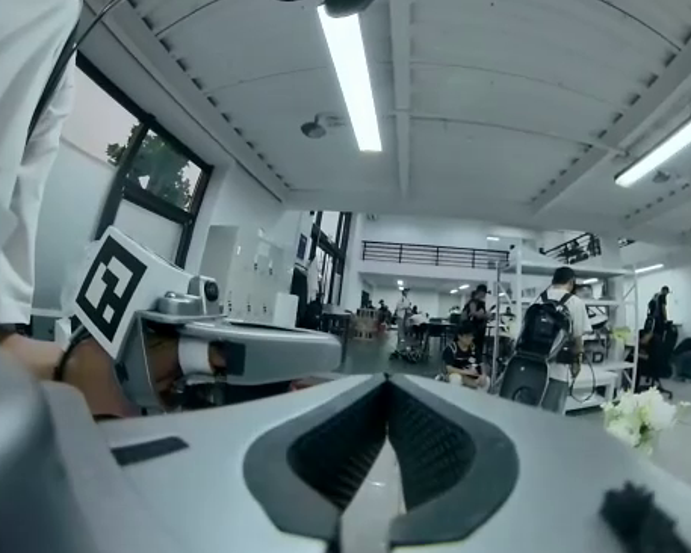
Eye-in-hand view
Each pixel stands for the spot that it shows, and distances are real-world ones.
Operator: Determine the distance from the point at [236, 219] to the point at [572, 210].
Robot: Best guess: 4.59 meters.
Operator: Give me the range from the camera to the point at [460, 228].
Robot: It's about 4.47 meters away.
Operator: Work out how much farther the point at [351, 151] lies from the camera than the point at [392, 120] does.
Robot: Just about 0.54 meters.
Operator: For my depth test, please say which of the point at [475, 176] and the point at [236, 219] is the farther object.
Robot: the point at [236, 219]
